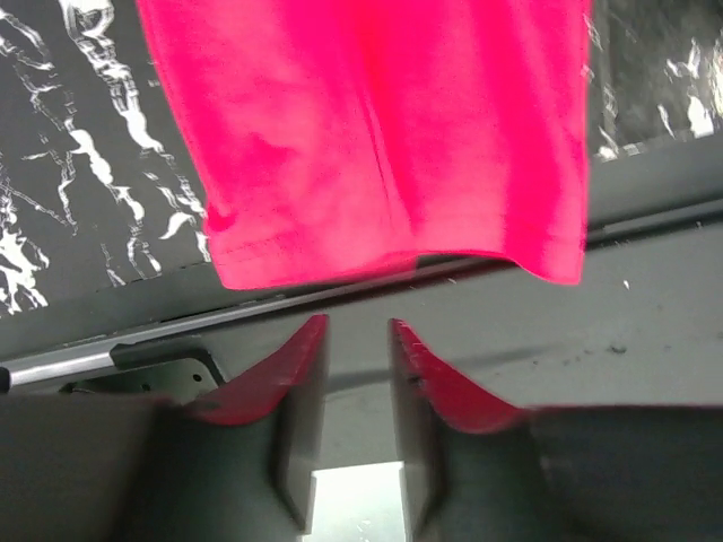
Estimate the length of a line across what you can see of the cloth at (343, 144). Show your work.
Real span ≈ 16.9 cm
Edge pixels: (188, 144), (584, 144)
Span in pixels = 584 - 188 = 396 px
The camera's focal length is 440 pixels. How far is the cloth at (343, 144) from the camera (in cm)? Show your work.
Depth = focal length × real span / span in pixels = 440 × 16.9 / 396 = 18.8 cm
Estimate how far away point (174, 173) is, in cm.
22.4
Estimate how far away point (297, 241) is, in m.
0.212
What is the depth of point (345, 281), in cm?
24.0
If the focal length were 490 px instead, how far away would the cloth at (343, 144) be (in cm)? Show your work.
Depth = focal length × real span / span in pixels = 490 × 16.9 / 396 = 20.9 cm
